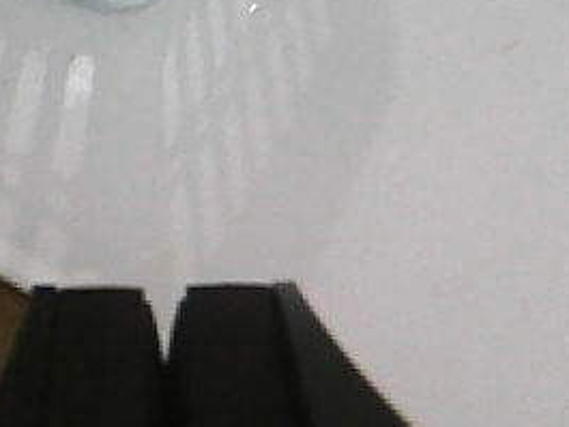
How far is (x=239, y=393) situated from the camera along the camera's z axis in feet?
0.316

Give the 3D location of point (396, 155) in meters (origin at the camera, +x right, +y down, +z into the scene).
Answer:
(0.042, -0.023, 0.414)

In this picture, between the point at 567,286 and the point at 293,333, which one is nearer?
the point at 293,333

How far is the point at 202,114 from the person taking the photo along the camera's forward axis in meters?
0.402

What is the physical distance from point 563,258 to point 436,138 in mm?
62

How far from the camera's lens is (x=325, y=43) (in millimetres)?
429

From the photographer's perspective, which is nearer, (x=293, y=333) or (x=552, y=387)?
(x=293, y=333)

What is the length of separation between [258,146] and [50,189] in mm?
81

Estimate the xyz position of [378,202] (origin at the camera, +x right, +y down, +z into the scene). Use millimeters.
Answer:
(35, -4, 404)

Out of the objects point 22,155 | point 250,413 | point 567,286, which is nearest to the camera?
point 250,413

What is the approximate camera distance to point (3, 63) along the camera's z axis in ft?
1.283

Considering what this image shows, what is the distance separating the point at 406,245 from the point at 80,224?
0.119 metres

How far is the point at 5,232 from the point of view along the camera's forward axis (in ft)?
1.197

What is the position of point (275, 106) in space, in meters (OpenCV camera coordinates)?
(-0.003, -0.041, 0.412)

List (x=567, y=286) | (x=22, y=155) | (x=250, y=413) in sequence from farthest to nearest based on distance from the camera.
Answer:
(x=567, y=286) > (x=22, y=155) > (x=250, y=413)

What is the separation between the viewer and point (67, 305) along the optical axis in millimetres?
106

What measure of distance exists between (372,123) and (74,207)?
12.2 cm

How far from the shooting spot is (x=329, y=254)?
391 millimetres

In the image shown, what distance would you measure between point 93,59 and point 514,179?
6.59 inches

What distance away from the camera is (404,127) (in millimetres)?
420

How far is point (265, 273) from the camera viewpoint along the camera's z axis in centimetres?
38.3

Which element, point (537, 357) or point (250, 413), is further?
point (537, 357)

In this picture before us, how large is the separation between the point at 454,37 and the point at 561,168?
67 millimetres
